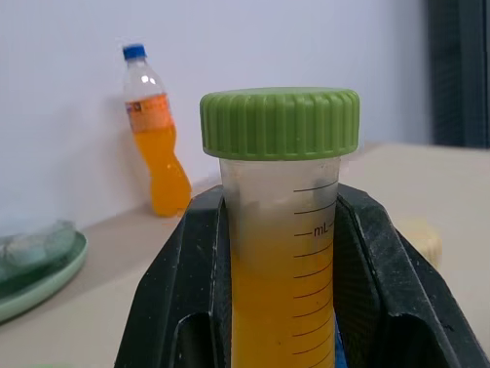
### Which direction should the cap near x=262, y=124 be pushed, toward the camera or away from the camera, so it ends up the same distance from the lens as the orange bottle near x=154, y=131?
away from the camera

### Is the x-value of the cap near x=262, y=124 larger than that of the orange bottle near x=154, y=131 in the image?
yes

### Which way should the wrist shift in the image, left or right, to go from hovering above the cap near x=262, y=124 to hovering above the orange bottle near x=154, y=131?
left

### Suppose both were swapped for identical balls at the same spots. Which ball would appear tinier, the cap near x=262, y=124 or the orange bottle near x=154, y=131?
the orange bottle

